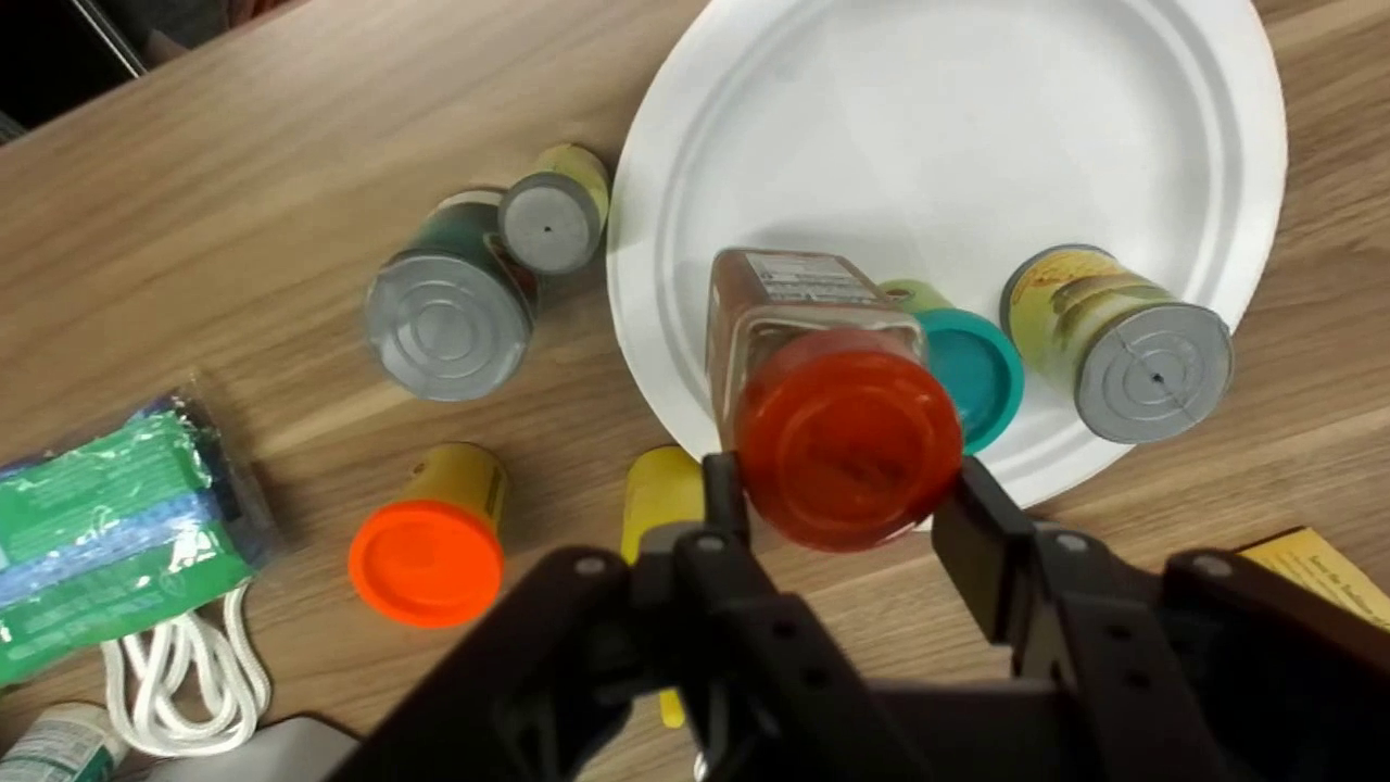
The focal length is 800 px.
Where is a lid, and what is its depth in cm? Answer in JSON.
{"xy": [427, 552], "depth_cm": 27.2}
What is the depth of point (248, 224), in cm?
26.9
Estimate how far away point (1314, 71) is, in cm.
25.4
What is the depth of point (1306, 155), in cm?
26.7
